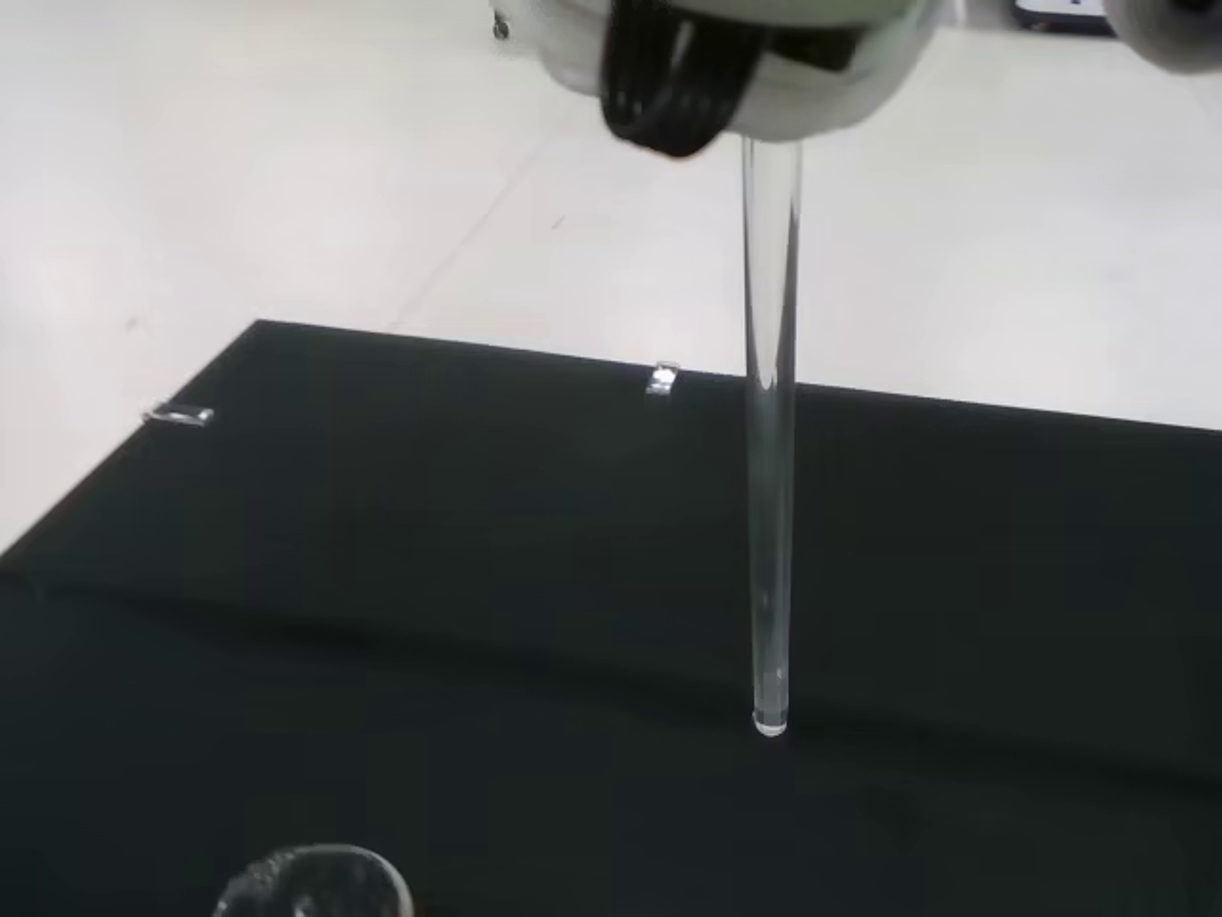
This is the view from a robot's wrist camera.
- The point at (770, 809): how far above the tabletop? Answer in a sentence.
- Its height is 0.0in.
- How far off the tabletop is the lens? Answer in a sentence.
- It's 17.6in up.
